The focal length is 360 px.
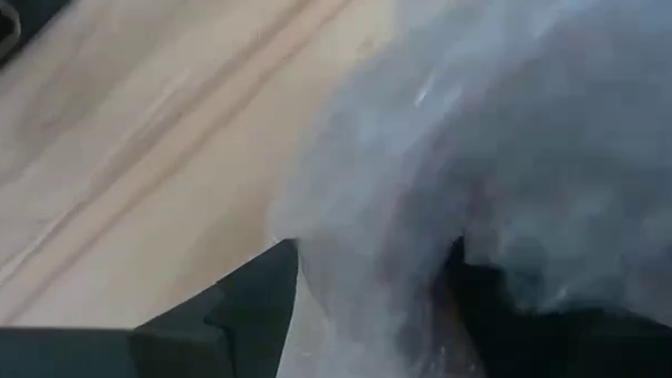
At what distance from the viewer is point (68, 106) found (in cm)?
13.8

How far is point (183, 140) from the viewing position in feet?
0.485

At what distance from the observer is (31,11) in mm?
132

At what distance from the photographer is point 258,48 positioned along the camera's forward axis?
158 millimetres

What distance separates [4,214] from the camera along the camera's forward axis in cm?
13.0

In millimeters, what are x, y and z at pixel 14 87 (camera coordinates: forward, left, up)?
(134, 120, 38)

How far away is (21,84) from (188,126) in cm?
6.1

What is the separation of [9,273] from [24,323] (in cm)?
1.9

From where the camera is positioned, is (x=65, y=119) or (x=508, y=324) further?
(x=65, y=119)

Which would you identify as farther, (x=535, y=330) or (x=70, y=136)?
(x=70, y=136)

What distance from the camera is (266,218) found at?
0.150 metres

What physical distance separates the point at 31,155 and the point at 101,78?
0.127 ft

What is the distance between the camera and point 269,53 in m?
0.159

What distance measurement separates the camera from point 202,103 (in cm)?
15.1

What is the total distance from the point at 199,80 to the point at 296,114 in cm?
4.3

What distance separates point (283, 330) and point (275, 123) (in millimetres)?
93

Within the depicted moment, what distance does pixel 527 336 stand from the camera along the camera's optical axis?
6.9 centimetres

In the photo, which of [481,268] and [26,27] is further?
[26,27]

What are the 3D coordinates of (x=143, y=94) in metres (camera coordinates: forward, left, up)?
(0.146, 0.078, 0.038)

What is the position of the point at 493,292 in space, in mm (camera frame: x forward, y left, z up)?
(81, -36, -23)

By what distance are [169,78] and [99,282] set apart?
0.085m
